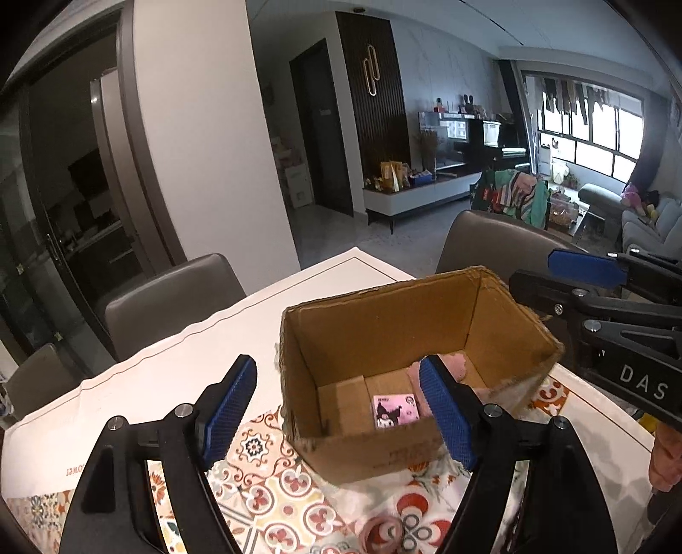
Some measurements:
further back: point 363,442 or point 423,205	Point 423,205.
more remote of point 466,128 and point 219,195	Point 466,128.
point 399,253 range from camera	6.8 feet.
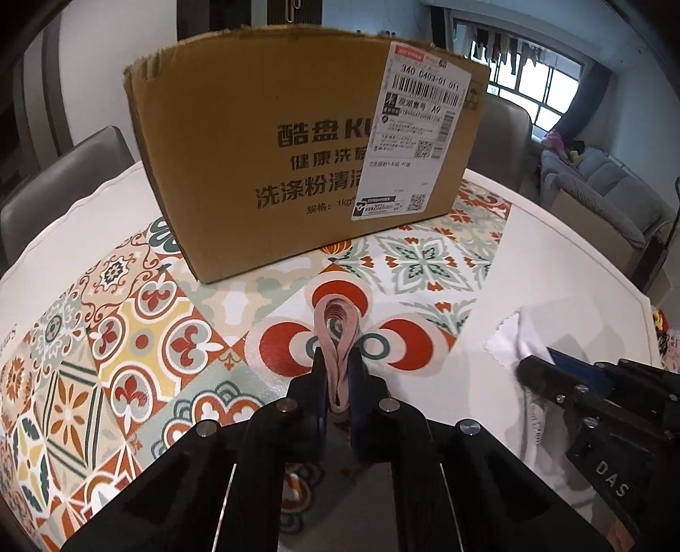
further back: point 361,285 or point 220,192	Point 361,285.
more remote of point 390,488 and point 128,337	Point 128,337.
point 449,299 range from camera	0.5 feet.
